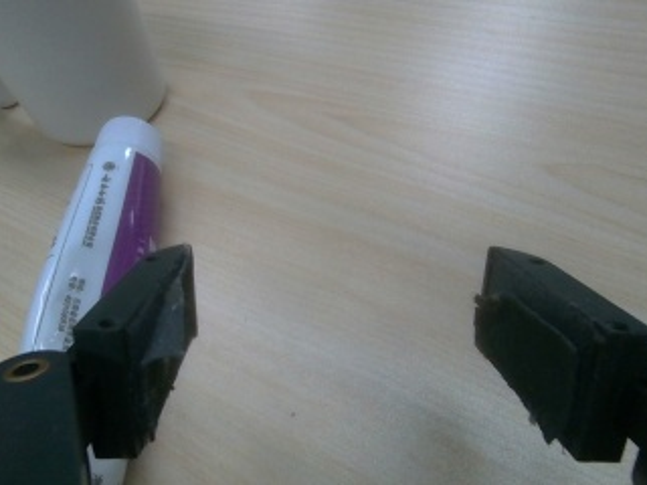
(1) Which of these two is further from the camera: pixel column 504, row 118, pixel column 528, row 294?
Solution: Pixel column 504, row 118.
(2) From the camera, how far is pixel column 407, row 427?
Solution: About 12.8 centimeters.
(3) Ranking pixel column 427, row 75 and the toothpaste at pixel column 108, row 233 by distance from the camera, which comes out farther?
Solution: Pixel column 427, row 75.
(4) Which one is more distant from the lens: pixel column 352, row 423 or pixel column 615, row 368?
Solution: Pixel column 352, row 423.
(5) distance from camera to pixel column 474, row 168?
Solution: About 18.6 centimeters.
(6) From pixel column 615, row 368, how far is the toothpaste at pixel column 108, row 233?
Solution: About 14.0 centimeters.
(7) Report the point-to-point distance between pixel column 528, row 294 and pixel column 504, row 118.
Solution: About 15.0 centimeters.
